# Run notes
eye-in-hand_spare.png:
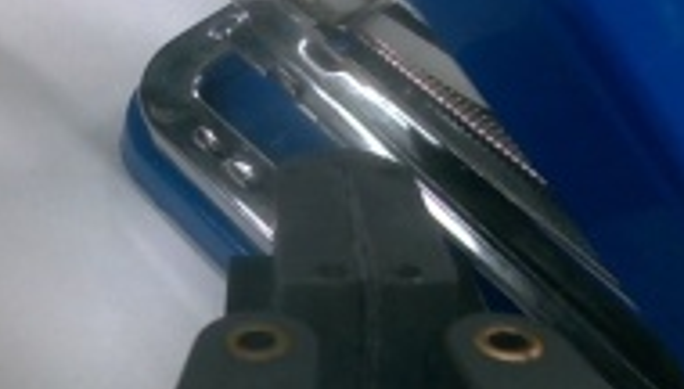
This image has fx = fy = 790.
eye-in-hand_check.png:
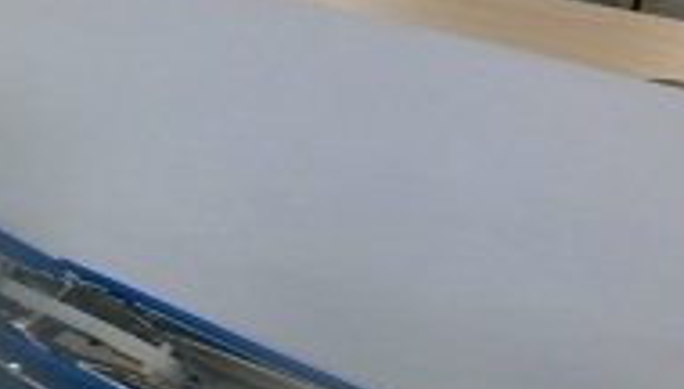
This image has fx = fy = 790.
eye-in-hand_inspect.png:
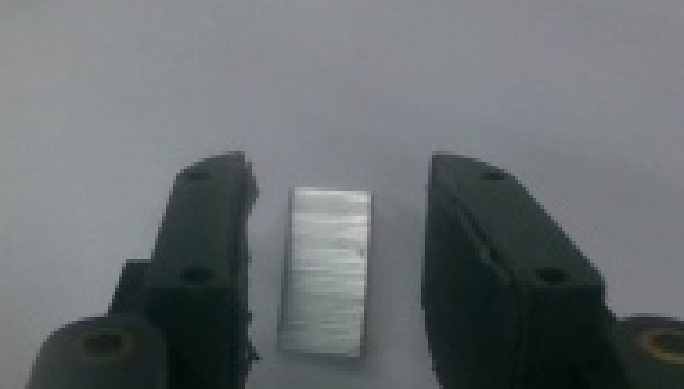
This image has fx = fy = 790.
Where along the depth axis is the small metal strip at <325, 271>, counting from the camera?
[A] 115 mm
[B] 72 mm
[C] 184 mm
[A]
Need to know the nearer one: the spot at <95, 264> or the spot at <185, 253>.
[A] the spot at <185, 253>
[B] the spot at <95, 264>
[A]
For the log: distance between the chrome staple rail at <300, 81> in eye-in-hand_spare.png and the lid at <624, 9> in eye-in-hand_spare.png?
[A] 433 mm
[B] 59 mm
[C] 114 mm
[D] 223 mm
[B]
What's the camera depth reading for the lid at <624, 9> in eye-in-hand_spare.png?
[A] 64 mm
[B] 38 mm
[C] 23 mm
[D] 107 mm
[A]
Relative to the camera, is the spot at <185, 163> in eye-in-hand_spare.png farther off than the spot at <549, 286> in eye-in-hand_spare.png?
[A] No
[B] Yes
[B]
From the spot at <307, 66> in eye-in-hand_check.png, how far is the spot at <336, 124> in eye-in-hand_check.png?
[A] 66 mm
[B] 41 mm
[B]
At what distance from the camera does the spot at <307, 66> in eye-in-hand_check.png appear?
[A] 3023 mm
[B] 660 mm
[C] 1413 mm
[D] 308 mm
[D]
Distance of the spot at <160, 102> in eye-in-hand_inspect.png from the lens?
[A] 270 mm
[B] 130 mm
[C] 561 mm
[B]
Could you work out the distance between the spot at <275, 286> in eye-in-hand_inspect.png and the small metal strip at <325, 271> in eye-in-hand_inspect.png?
11 mm.
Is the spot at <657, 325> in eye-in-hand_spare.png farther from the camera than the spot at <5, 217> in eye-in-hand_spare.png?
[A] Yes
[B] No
[B]
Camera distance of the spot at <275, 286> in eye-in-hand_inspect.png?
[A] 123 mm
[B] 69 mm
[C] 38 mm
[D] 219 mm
[A]
